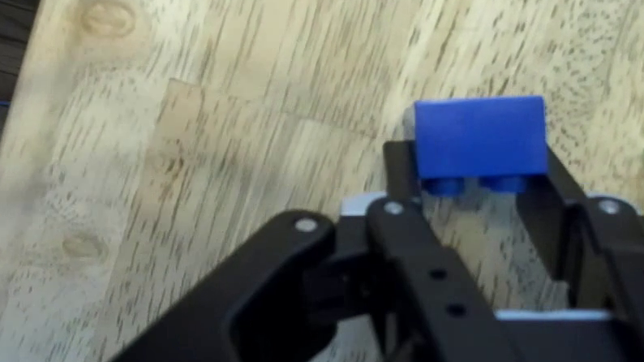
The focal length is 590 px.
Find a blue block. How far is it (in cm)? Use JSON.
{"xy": [481, 141], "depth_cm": 14.7}
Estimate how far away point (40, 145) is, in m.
0.175
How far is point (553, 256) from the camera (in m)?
0.139
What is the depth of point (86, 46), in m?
0.174
